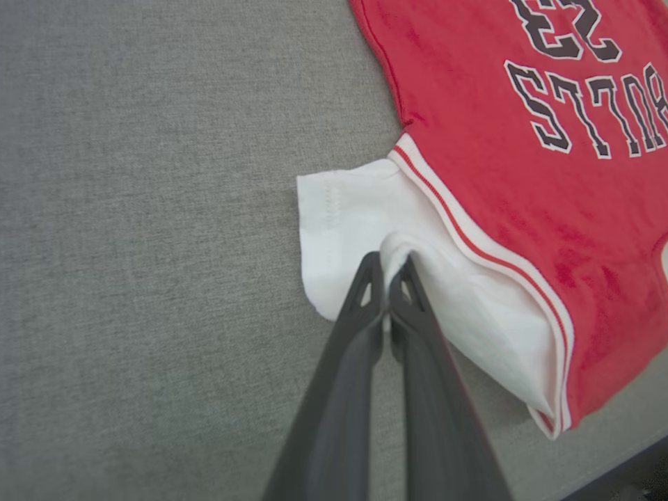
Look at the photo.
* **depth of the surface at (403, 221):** 16 cm
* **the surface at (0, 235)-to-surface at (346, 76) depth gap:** 4 cm
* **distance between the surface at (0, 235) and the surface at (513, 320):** 21 cm
